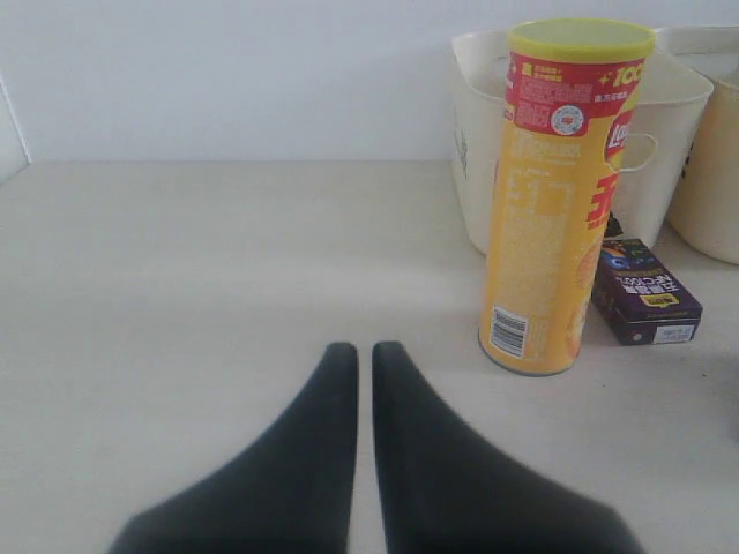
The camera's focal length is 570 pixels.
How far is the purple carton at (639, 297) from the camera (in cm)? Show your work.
Real size ≈ 5.7 cm
Opposite edges: (608, 327), (668, 271)
Size in the image = sqrt((668 - 608)^2 + (327 - 271)^2) = 82 px
Distance from the camera = focal length * real size / size in the image = 570 * 5.7 / 82 = 39.6 cm
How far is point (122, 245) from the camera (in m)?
0.525
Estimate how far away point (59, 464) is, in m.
0.320
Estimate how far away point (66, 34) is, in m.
0.614
